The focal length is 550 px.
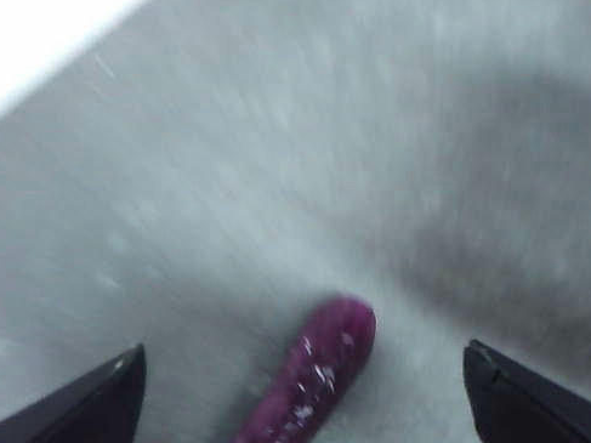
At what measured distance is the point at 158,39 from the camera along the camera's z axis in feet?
1.714

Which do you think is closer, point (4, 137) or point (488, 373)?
point (488, 373)

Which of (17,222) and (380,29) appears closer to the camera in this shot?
(17,222)

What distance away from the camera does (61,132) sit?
1.579 feet

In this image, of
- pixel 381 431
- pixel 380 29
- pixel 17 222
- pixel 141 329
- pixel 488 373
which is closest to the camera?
pixel 488 373

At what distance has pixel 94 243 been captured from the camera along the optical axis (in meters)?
0.415

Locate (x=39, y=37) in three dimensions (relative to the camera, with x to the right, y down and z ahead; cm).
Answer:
(-23.0, -16.5, 51.2)

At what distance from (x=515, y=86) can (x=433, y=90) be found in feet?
0.191

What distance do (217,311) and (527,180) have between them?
8.89 inches

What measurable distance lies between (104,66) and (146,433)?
0.338 m

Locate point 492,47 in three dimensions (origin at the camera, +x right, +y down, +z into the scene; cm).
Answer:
(15.4, -13.5, 43.7)

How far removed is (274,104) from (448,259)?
0.633 ft

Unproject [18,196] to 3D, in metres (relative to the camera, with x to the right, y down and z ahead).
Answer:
(-0.223, -0.020, 0.452)

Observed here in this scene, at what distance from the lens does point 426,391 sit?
0.316 metres

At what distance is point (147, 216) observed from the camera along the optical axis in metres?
0.419

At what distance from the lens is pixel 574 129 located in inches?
15.04

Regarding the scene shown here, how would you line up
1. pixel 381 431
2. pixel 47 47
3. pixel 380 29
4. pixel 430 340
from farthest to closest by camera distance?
pixel 47 47 > pixel 380 29 > pixel 430 340 > pixel 381 431

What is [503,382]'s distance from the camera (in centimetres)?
10.7

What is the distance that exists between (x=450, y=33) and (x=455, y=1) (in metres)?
0.039

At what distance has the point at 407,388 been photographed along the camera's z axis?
1.045 ft

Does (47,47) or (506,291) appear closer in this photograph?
(506,291)

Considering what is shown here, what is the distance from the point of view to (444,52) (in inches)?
17.57

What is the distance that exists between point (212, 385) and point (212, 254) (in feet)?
0.308
